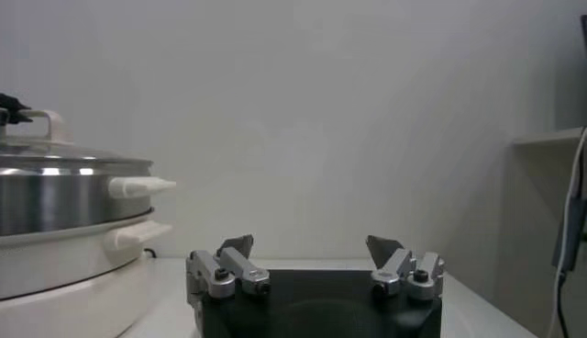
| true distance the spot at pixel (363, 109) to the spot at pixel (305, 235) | 32.1cm |
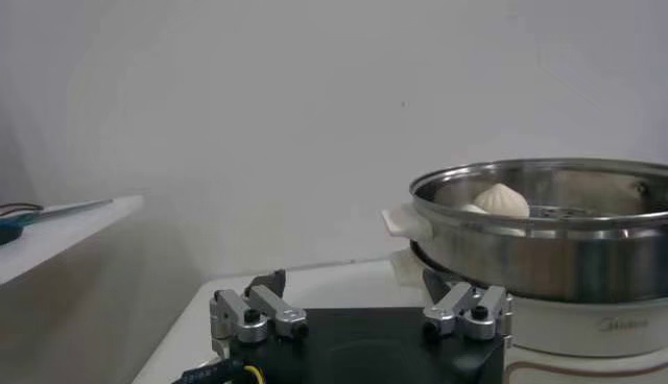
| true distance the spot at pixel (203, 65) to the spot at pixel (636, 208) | 71.3cm |
